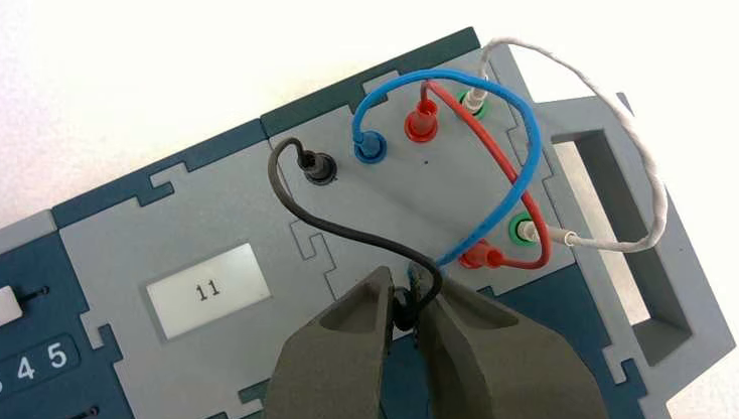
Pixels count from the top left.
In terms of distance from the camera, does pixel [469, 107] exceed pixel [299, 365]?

Yep.

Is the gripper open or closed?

Almost fully closed

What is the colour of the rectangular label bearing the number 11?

White

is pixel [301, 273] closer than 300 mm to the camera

Yep.

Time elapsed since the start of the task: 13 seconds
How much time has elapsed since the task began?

13 seconds

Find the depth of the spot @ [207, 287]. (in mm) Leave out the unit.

185

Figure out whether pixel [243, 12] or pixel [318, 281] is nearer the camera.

pixel [318, 281]

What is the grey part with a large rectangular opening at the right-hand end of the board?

It is a carrying handle.

